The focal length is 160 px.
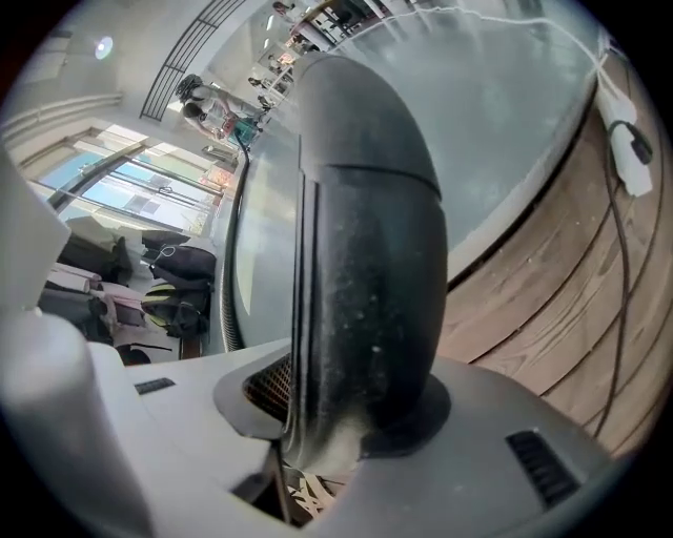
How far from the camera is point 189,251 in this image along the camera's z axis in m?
0.826

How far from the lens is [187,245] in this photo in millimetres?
866

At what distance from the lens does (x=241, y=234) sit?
0.570 meters

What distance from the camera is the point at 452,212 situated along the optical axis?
0.578 feet

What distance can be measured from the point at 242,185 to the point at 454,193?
1.094 m

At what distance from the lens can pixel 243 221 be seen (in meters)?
0.613

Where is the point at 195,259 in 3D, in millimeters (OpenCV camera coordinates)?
(-905, -18, 832)

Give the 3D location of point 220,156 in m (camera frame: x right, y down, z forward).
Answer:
(-3.135, -2.916, 3.295)

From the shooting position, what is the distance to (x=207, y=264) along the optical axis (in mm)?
884

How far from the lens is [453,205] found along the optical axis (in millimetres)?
177

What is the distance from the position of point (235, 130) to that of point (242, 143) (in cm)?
19.4

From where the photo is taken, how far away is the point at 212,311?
72.1cm

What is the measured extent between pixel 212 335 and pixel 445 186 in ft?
3.382

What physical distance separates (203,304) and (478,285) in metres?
1.124

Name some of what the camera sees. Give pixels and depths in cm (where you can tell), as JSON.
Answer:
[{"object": "hose", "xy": [229, 274], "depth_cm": 47.7}, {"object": "black tube", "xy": [368, 253]}]
